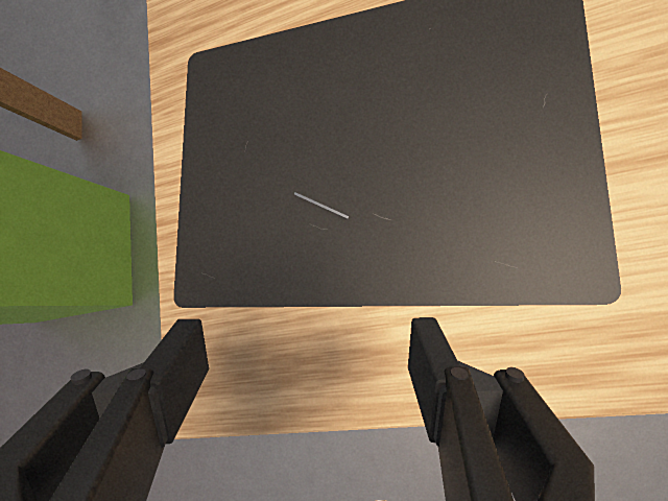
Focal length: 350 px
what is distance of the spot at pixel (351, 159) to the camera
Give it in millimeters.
~306 mm
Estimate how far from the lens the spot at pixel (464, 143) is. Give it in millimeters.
~280 mm
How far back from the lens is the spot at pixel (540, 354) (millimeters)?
~244 mm
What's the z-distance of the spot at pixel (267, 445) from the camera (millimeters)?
~1253 mm
